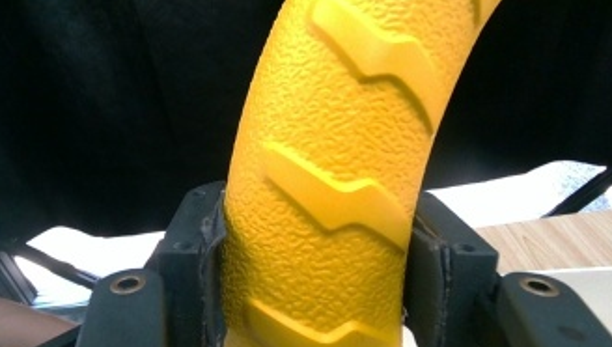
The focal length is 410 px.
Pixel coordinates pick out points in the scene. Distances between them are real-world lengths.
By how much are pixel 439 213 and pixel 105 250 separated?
1.51 metres

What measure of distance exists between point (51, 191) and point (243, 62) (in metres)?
0.78

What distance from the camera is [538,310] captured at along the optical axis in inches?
2.51

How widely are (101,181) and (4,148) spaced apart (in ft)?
1.00

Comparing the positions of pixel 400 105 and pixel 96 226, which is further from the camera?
pixel 96 226

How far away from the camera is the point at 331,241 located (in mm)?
75

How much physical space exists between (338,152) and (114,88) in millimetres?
1192

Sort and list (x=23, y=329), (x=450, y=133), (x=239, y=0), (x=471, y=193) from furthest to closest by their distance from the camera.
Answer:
(x=471, y=193), (x=450, y=133), (x=239, y=0), (x=23, y=329)

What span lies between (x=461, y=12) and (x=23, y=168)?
1.48 m

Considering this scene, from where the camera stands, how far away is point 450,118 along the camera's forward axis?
1.19 metres

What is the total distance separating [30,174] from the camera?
1.24m

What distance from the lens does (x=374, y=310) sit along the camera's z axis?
79 mm

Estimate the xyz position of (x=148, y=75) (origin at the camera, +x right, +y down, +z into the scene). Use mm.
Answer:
(-435, -270, 1096)

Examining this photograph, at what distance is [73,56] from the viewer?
1.05 m

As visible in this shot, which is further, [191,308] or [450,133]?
[450,133]

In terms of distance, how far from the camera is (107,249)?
1.38 metres

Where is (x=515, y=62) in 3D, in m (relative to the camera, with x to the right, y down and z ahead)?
(0.558, -0.295, 1.141)

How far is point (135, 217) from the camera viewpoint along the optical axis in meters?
1.35

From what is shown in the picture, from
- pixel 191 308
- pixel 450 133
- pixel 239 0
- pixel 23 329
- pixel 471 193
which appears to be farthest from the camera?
pixel 471 193

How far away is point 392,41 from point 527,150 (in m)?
1.38

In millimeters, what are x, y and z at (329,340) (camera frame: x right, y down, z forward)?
(4, 32, 77)

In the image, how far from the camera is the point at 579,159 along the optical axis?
1285mm

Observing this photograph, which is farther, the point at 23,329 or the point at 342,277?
the point at 23,329
